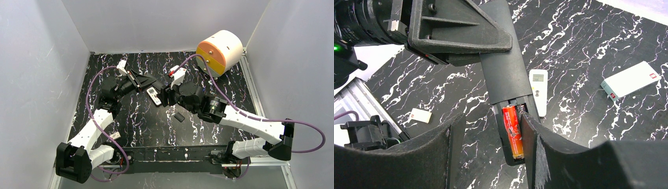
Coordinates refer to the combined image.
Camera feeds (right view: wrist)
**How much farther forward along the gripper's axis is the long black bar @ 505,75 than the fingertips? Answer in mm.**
25 millimetres

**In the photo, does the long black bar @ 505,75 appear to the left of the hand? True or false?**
false

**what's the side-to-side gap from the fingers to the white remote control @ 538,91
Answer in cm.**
right by 10.6 centimetres

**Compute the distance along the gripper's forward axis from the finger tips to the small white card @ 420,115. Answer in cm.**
18.7 centimetres

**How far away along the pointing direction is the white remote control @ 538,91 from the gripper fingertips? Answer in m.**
0.208 metres

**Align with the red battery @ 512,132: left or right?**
right

